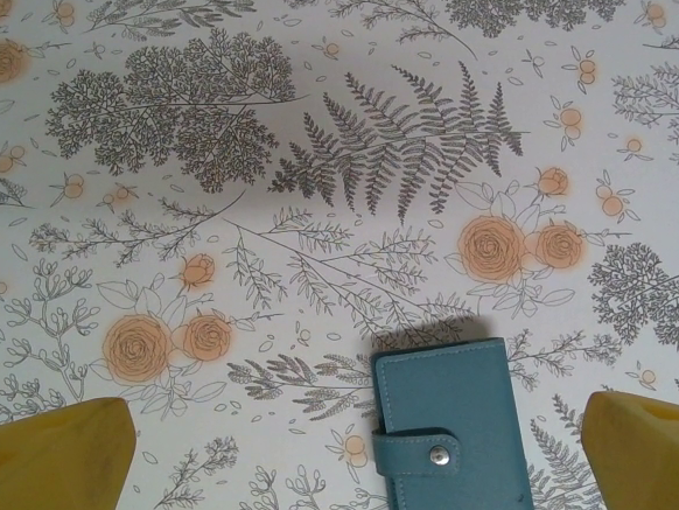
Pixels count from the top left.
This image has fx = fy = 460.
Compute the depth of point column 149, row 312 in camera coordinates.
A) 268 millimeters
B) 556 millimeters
A

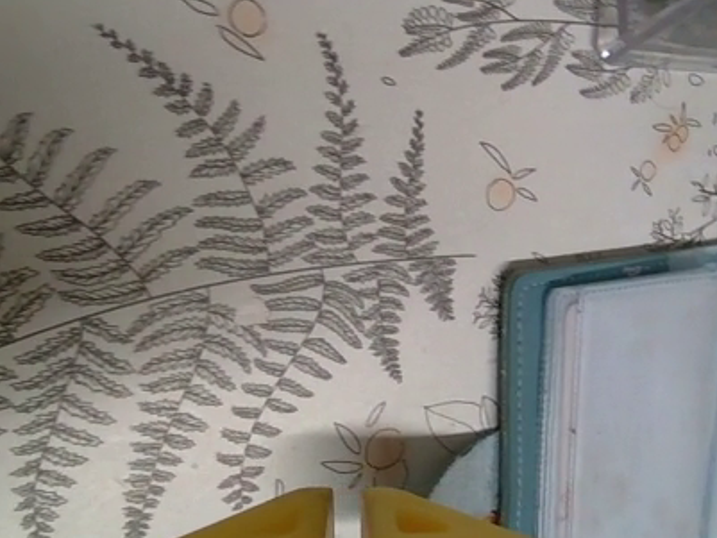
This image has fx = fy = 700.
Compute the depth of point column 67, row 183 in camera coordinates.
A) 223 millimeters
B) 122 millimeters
B

